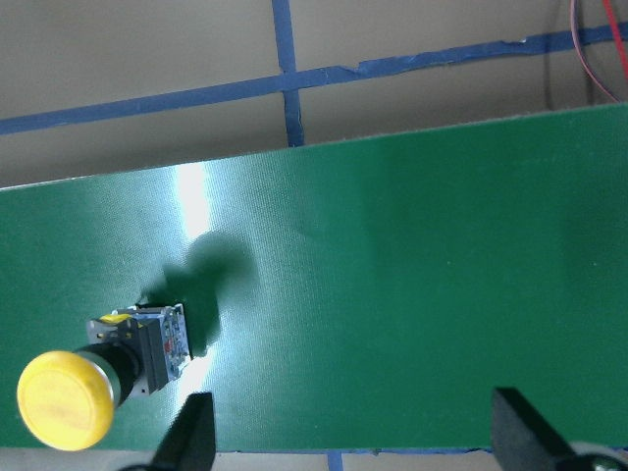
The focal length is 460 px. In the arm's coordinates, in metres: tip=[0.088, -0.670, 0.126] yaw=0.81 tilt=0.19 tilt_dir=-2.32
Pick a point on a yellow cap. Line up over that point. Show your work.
Yellow cap: pixel (64, 392)
Spot straight below the gripper: (364, 342)
Gap right in the picture ≈ -0.112 m
Gap up in the picture ≈ -0.003 m
Picture right, in the arm's axes = (cos(yaw), sin(yaw)) = (cos(0.81), sin(0.81)) = (0.689, 0.724)
Picture up, in the arm's axes = (-sin(yaw), cos(yaw)) = (-0.724, 0.689)
Move = gap right · picture right + gap up · picture up = -0.112 · (0.689, 0.724) + (-0.003) · (-0.724, 0.689) = (-0.075, -0.083) m
Goal = tip + move = (0.088, -0.670) + (-0.075, -0.083) = (0.013, -0.753) m
Distance to move = √((-0.075)² + (-0.083)²) = 0.112 m
Lined up before the move (within 0.02 m)? 0.112 ≥ 0.02, so no
